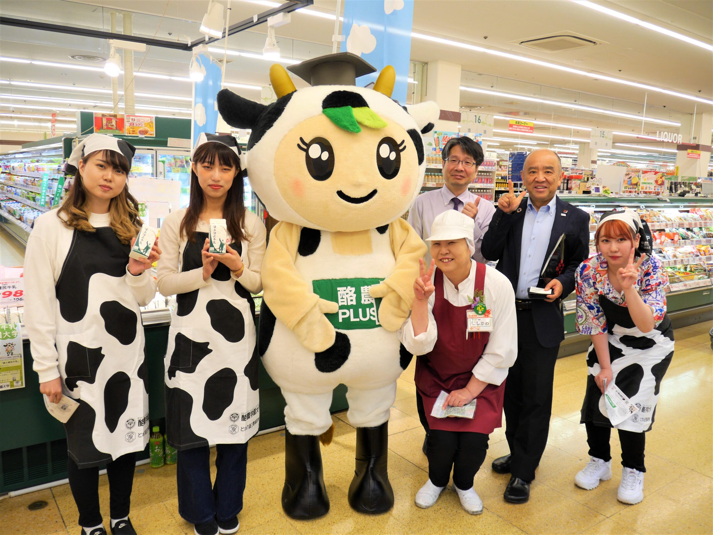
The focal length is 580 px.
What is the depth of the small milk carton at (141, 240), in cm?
237.1
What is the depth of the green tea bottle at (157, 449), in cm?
297.2
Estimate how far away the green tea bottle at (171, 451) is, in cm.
294.3
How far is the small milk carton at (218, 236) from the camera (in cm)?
231.0
